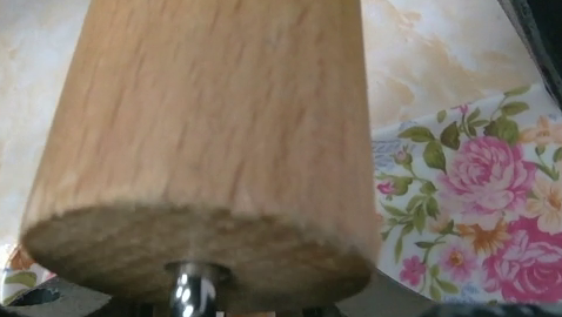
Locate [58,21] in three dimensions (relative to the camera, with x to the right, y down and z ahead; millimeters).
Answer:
(-126, -78, 276)

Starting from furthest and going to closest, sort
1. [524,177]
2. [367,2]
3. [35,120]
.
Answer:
[35,120] → [367,2] → [524,177]

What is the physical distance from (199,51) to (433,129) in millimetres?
152

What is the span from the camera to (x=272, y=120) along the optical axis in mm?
66

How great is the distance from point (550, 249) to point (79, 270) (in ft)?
0.532

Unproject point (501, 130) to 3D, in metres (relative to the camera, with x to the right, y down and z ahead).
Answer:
(0.082, -0.011, 0.195)

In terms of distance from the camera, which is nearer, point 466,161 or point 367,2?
point 466,161

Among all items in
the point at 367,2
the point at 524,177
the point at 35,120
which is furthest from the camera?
the point at 35,120

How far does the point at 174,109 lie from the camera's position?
65 mm

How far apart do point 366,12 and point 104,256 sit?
0.187 m

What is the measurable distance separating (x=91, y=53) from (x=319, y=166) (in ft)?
0.125

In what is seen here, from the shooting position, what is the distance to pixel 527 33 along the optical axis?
159mm

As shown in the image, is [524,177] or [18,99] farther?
[18,99]

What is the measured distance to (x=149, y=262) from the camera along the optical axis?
0.225ft

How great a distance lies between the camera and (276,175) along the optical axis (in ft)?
0.206

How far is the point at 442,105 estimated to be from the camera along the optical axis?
20.6 centimetres

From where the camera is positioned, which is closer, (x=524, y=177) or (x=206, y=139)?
(x=206, y=139)

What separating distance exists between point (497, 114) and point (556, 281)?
0.203 feet

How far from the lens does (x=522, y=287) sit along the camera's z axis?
0.179 meters

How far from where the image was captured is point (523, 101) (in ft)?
0.647

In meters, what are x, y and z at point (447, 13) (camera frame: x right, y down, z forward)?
(0.070, -0.061, 0.216)

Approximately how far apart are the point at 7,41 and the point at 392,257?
0.243 m

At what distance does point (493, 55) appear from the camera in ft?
0.676
